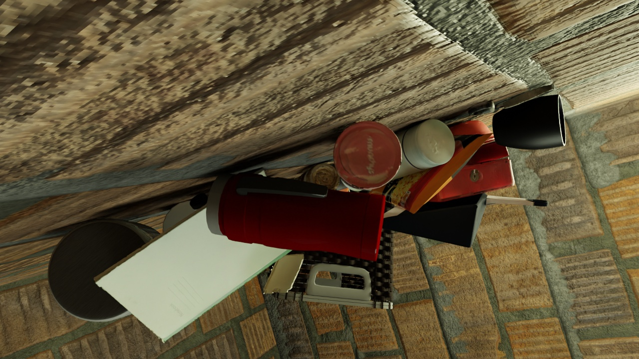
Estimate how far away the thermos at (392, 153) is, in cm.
72.5
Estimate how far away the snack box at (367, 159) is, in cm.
53.2
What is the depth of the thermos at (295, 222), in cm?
53.2
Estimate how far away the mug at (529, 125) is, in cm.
76.1
